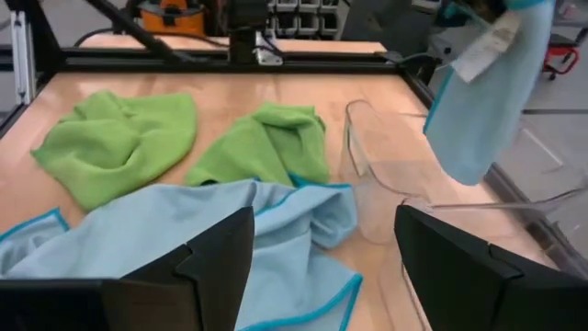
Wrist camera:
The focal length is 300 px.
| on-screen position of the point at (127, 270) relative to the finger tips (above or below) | below |
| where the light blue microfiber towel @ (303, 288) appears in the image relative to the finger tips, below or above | below |
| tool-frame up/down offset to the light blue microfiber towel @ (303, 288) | down: 163mm |
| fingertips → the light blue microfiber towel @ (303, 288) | 216mm |
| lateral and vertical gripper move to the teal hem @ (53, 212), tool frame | left: 286mm and down: 109mm |
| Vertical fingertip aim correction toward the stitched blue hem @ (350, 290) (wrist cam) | down |
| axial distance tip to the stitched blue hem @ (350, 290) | 149mm |
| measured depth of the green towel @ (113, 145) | 375mm |
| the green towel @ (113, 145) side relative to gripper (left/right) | left |
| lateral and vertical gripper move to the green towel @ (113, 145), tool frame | left: 243mm and down: 50mm |
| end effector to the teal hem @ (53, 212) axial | 198mm |
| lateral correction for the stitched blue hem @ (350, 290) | right: 47mm |
